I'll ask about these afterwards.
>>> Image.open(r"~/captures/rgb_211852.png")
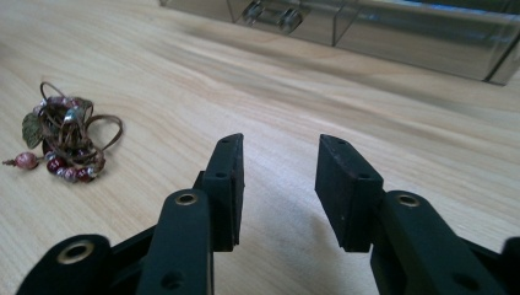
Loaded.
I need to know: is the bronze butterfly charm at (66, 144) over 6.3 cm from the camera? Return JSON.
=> {"answer": true}
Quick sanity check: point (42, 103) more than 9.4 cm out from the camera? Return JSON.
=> {"answer": true}
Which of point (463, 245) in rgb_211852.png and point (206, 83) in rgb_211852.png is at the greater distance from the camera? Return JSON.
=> {"answer": "point (206, 83) in rgb_211852.png"}
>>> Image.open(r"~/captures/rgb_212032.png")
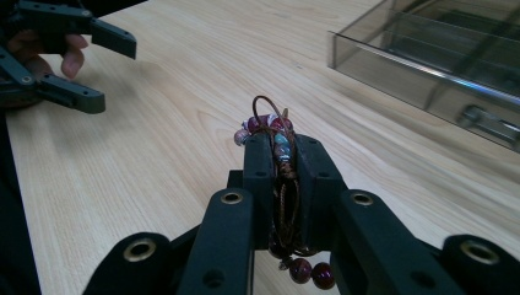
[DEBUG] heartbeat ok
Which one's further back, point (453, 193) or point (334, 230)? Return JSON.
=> {"answer": "point (453, 193)"}
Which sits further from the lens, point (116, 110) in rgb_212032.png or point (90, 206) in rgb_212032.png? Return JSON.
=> {"answer": "point (116, 110) in rgb_212032.png"}
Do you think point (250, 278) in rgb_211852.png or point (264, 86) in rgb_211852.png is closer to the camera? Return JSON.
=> {"answer": "point (250, 278) in rgb_211852.png"}
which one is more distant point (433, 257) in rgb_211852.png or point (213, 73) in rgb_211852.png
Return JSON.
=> {"answer": "point (213, 73) in rgb_211852.png"}
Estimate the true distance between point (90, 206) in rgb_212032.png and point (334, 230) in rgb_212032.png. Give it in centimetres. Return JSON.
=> {"answer_cm": 16.7}
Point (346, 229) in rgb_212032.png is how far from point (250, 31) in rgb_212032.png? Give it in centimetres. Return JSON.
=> {"answer_cm": 31.0}
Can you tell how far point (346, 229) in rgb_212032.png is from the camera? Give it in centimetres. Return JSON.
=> {"answer_cm": 6.7}
